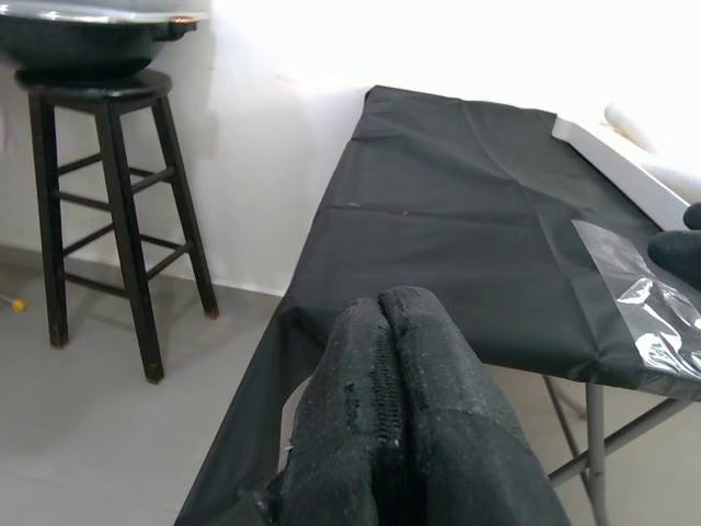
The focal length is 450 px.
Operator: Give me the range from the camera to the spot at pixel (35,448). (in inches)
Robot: 34.2 inches
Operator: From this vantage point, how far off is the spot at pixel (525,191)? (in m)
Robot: 0.497 meters
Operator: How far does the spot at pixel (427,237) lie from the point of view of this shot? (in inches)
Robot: 14.7 inches
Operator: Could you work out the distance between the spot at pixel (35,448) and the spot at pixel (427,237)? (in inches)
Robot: 36.6 inches
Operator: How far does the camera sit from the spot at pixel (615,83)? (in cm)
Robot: 91.7 centimeters
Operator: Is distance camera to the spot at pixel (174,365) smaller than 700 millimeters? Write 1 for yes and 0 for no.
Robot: 0
